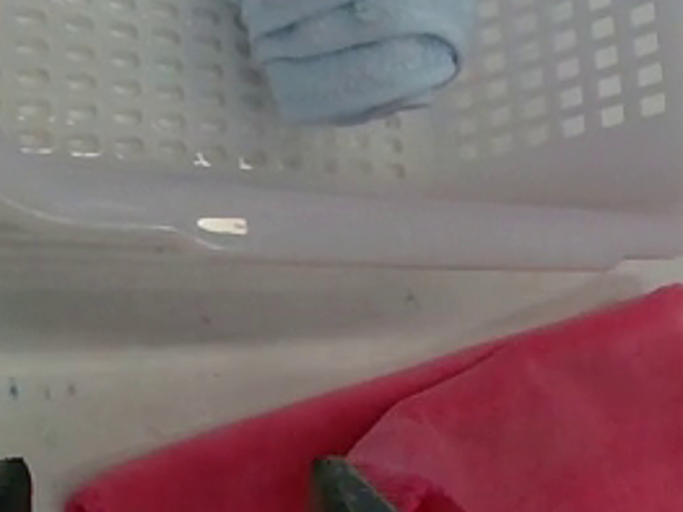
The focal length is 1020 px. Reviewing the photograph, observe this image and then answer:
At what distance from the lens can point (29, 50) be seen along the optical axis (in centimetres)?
30.5

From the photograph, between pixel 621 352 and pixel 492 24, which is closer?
pixel 492 24

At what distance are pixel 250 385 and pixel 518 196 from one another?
11.7 cm

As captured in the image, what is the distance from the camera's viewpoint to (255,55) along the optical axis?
33.0cm

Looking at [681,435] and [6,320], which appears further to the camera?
[681,435]

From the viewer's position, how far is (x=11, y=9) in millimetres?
302

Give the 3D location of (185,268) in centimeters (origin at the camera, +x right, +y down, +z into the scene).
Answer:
(-5.1, 0.4, 32.7)

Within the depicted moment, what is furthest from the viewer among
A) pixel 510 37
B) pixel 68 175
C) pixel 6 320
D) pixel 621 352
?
pixel 621 352

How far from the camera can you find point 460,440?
0.367 m

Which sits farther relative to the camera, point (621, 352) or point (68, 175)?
point (621, 352)

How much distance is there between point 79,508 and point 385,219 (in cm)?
12.4

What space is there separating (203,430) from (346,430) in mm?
51

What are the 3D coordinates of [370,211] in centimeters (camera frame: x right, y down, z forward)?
(0.6, -1.0, 24.4)

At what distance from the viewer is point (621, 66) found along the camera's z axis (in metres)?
0.353

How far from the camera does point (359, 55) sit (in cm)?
30.3

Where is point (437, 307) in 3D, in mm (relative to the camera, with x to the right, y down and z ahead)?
(36, 20, 393)

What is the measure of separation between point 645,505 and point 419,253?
22.4cm

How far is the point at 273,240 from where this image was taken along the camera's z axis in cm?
22.6

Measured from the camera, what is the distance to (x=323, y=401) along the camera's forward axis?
1.136 feet

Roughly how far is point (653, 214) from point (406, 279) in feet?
0.333

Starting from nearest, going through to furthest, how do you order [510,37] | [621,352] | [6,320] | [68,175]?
[68,175], [6,320], [510,37], [621,352]

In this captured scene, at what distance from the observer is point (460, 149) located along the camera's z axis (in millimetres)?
391

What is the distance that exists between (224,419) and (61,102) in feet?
0.372
